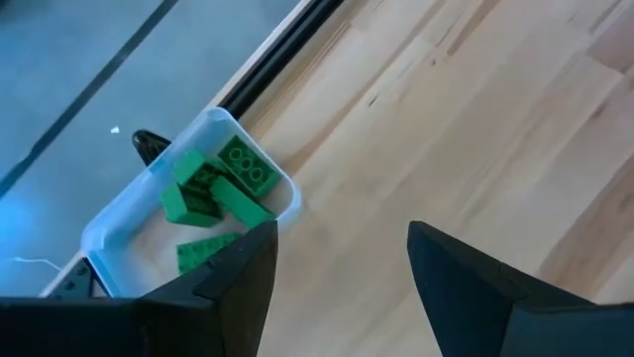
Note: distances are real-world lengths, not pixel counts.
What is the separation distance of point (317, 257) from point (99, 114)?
5.512ft

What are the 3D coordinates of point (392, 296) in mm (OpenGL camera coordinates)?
(67, -104, -292)

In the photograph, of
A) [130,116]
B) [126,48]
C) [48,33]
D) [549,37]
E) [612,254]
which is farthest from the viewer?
[48,33]

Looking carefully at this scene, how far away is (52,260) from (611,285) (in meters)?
1.870

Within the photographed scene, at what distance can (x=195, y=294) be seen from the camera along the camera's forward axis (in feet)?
0.198

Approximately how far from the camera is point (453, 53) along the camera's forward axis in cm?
33.0

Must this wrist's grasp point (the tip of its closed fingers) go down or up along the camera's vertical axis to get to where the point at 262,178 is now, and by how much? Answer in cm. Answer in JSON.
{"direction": "up", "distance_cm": 2.3}

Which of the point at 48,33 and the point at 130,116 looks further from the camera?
the point at 48,33

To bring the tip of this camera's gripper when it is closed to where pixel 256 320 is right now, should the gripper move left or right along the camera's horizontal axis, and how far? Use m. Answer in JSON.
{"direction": "left", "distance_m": 0.026}

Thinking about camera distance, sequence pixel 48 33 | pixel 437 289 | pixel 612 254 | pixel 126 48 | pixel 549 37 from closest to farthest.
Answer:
pixel 437 289 < pixel 612 254 < pixel 549 37 < pixel 126 48 < pixel 48 33

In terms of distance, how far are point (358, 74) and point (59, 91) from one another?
1.916 meters

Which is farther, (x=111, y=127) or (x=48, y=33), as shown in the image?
(x=48, y=33)

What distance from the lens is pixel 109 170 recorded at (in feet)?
4.809

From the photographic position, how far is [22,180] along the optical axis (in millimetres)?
1566

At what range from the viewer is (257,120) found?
0.359 meters

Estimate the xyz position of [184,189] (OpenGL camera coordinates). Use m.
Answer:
(-0.123, -0.008, -0.294)

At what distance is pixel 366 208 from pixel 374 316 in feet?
0.326

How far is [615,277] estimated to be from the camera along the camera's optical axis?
0.851 feet

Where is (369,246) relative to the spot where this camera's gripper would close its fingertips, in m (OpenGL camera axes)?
(0.038, -0.042, -0.196)

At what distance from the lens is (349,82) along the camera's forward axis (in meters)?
0.346

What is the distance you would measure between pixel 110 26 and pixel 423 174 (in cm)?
196.9

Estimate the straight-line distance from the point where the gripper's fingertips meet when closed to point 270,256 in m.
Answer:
0.029

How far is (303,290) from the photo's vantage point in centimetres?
30.9

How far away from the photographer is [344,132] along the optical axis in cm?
33.5

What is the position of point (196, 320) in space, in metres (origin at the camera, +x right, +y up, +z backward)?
(-0.019, -0.022, -0.050)

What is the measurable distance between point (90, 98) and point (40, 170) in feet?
1.394

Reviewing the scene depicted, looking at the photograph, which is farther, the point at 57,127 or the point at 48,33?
the point at 48,33
